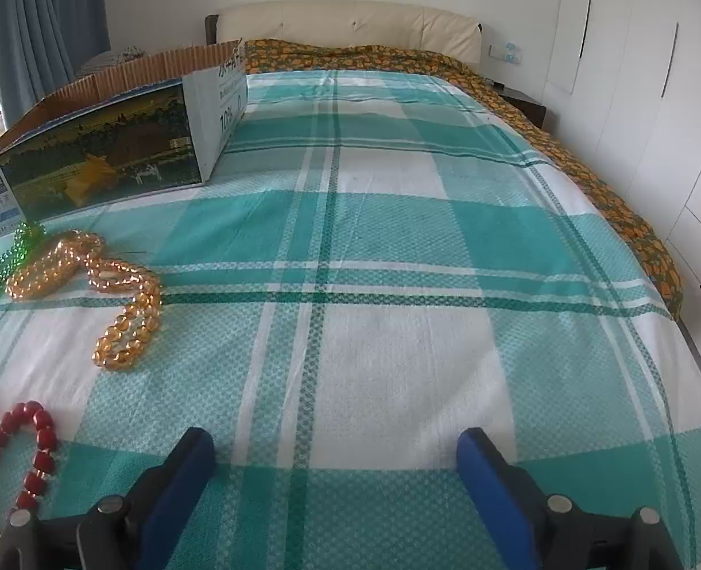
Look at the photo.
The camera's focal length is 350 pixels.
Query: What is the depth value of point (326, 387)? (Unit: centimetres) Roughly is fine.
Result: 13 cm
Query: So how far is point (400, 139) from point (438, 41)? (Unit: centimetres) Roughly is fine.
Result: 217 cm
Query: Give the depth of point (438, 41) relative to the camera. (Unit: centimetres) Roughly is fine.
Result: 183 cm
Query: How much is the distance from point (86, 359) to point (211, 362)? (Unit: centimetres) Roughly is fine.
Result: 7 cm
